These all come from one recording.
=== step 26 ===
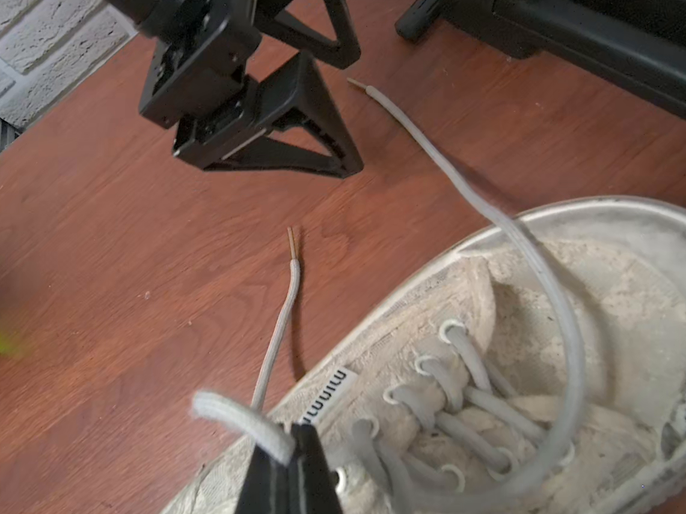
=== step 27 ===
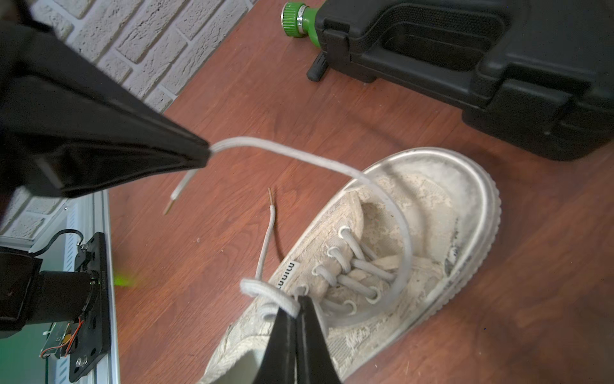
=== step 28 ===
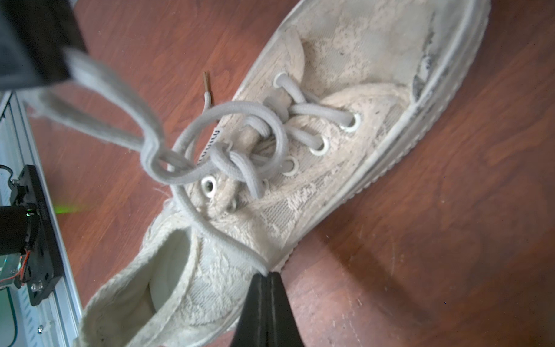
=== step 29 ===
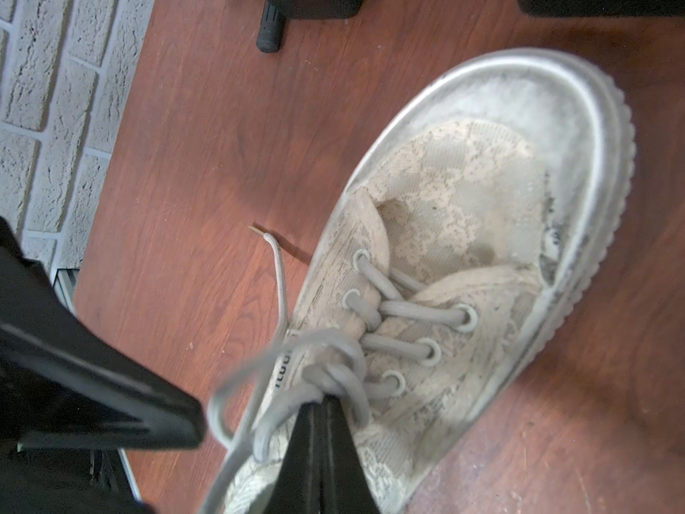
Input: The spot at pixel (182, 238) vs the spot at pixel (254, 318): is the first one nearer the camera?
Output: no
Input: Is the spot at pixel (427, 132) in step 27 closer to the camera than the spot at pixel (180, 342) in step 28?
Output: no
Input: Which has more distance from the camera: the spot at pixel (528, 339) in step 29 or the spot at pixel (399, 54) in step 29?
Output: the spot at pixel (399, 54) in step 29
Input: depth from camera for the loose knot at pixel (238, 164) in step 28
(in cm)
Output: roughly 7.9 centimetres
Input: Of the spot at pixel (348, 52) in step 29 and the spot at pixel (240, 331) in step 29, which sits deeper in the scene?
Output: the spot at pixel (240, 331) in step 29
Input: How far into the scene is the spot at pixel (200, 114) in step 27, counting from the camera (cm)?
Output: roughly 37.3 centimetres
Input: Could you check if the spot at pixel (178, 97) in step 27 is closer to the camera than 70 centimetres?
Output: yes
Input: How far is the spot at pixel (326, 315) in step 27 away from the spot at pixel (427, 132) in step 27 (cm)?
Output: roughly 16.1 centimetres
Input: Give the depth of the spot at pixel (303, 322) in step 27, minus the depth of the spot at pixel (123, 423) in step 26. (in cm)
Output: -15.8 centimetres
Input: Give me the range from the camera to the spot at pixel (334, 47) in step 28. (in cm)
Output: roughly 10.6 centimetres
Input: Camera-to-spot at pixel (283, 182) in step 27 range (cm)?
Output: roughly 24.0 centimetres
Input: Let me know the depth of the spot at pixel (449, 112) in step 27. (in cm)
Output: roughly 18.2 centimetres
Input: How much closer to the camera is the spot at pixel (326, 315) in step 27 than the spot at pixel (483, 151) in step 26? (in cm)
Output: 10.7 centimetres
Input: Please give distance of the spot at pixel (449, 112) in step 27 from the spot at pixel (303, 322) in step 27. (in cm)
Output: roughly 19.6 centimetres
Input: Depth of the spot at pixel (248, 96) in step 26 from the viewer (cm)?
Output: roughly 15.4 centimetres
